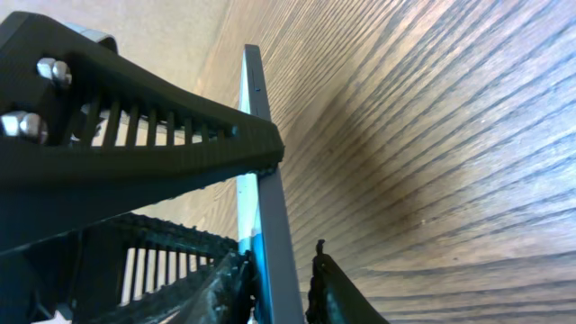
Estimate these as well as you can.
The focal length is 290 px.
the surface at 217,111 distance from lens ... 3.6 in
closer: the surface at 532,19 or the surface at 221,85 ... the surface at 532,19
camera-to-surface at 541,174 distance ... 4.0 in
d(the surface at 341,121, the surface at 529,301) ... 5.0 in
